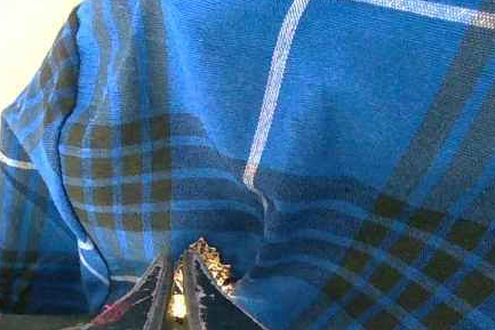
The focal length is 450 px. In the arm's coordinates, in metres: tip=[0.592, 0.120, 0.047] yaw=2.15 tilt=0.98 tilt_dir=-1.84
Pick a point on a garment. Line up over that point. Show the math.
Garment: pixel (320, 97)
Spot straight below the gripper: (216, 246)
Error right in the image: about 0.048 m
Error up in the image: about 0.052 m
Image right, in the arm's axes = (cos(yaw), sin(yaw)) = (cos(2.15), sin(2.15)) = (-0.547, 0.837)
Image up, in the arm's axes = (-sin(yaw), cos(yaw)) = (-0.837, -0.547)
Move = error right * image right + error up * image up = 0.048 * (-0.547, 0.837) + 0.052 * (-0.837, -0.547) = (-0.070, 0.012) m
Target = tip + move = (0.592, 0.120) + (-0.070, 0.012) = (0.522, 0.132) m
Distance to move = sqrt((-0.070)^2 + 0.012^2) = 0.071 m
Already lined up (within 0.02 m)? 0.071 >= 0.02, so no
